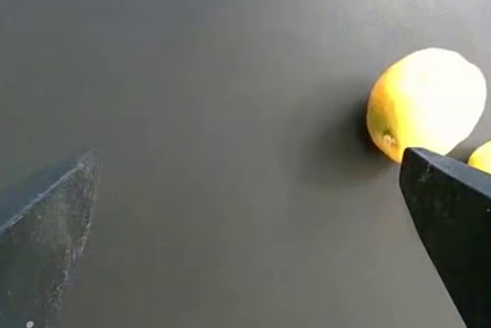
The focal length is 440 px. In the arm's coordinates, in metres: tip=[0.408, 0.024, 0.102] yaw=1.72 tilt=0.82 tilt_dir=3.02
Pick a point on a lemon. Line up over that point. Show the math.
Lemon: pixel (429, 92)
Where the gripper would land: (178, 232)
Offset right in the image: about 0.117 m
Offset up in the image: about 0.067 m
Image right, in the arm's axes = (cos(yaw), sin(yaw)) = (cos(1.72), sin(1.72)) = (-0.149, 0.989)
Image up, in the arm's axes = (-sin(yaw), cos(yaw)) = (-0.989, -0.149)
Move = offset right * image right + offset up * image up = 0.117 * (-0.149, 0.989) + 0.067 * (-0.989, -0.149) = (-0.084, 0.106) m
Goal = tip + move = (0.408, 0.024) + (-0.084, 0.106) = (0.324, 0.130) m
Distance to move = sqrt((-0.084)^2 + 0.106^2) = 0.135 m
Lined up to begin with (within 0.02 m)? 0.135 >= 0.02, so no
